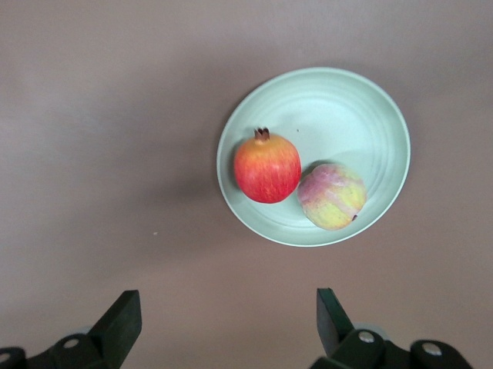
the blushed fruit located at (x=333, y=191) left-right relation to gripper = right
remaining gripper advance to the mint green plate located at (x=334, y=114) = 7.8 inches
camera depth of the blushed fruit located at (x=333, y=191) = 12.7 inches
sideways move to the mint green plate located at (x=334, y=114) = 4.5 inches right
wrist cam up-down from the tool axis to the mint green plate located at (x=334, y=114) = 4.7 inches up
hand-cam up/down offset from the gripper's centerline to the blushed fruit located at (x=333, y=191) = 1.4 inches up
